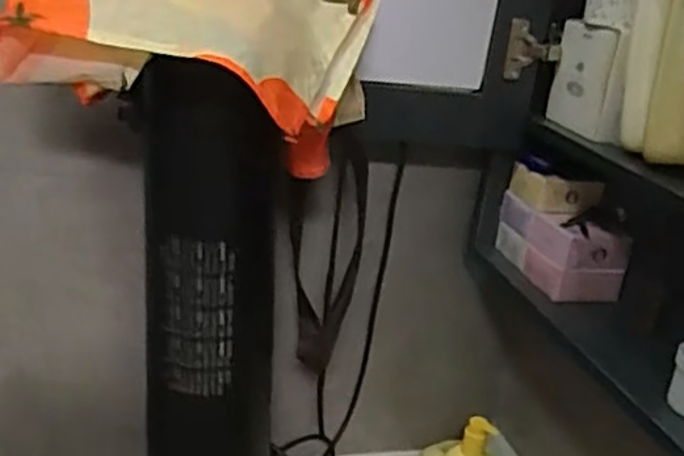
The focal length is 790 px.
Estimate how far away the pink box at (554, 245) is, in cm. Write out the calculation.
Edge pixels: (496, 232), (623, 280)
Real span ~ 15.0 cm
Apparent span = sqrt((623 - 496)**2 + (280 - 232)**2) = 136 px
Distance = focal length * real span / apparent span = 790 * 15.0 / 136 = 87.1 cm
